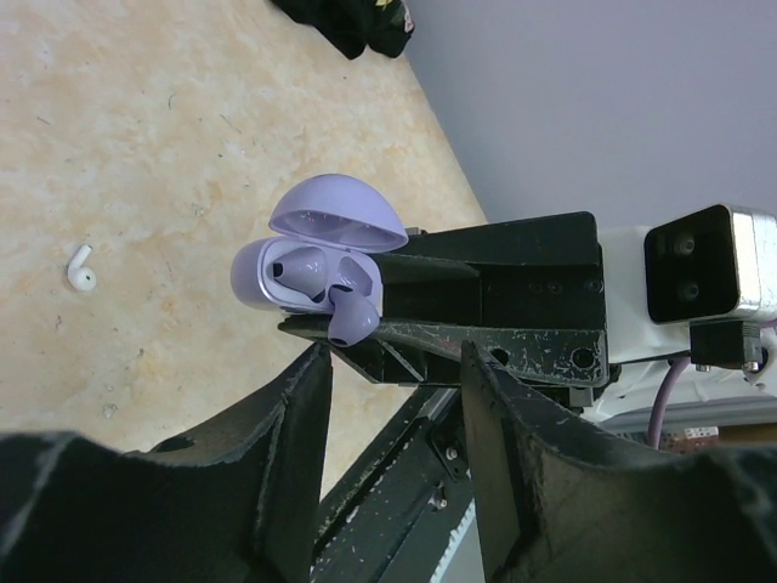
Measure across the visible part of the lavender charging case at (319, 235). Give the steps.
True size: about 3.9 cm
Edge pixels: (316, 311), (322, 175)
Size in the image = sqrt((322 - 316)^2 + (311 - 175)^2) = 136 px
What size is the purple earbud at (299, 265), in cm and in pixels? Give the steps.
True size: about 1.4 cm
Edge pixels: (281, 256), (326, 280)
Size in the image = sqrt((326 - 281)^2 + (280 - 256)^2) = 51 px
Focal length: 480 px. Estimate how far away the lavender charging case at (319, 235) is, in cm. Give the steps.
Depth = focal length * true size / size in the image = 480 * 3.9 / 136 = 13.8 cm
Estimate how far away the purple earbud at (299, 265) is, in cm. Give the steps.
Depth = focal length * true size / size in the image = 480 * 1.4 / 51 = 13.2 cm
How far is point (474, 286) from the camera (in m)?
0.212
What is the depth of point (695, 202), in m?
0.637
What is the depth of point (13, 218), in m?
0.300
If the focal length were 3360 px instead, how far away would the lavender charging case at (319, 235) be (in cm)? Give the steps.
Depth = focal length * true size / size in the image = 3360 * 3.9 / 136 = 96.4 cm
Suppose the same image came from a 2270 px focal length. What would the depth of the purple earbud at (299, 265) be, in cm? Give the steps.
Depth = focal length * true size / size in the image = 2270 * 1.4 / 51 = 62.3 cm
